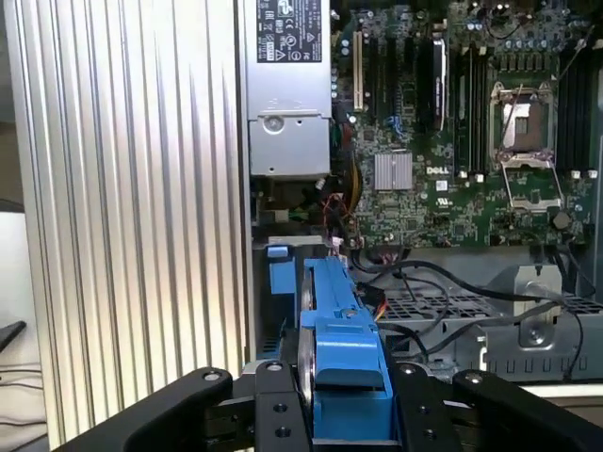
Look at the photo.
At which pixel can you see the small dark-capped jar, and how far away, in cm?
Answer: can't see any small dark-capped jar
I want to know how far the motherboard at (453,142) is from the camera.
Answer: roughly 44.2 cm
